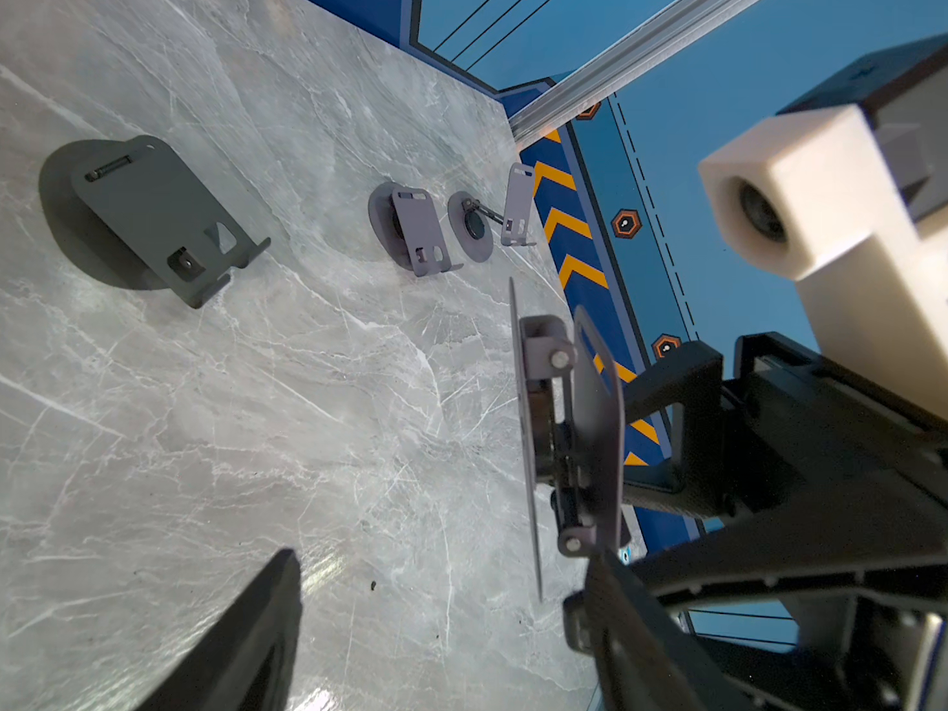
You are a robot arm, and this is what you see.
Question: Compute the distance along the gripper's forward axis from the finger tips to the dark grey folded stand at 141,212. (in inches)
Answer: Looks like 6.4 in.

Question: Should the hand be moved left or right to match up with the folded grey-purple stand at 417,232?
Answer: Hmm, left.

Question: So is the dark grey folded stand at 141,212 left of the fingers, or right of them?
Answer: Going by the photo, left.

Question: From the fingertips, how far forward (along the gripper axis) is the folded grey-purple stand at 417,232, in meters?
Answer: Approximately 0.332 m.

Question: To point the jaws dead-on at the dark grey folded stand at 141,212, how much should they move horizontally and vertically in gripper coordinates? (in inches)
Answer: Go 6.2 in to the left and 1.4 in up.

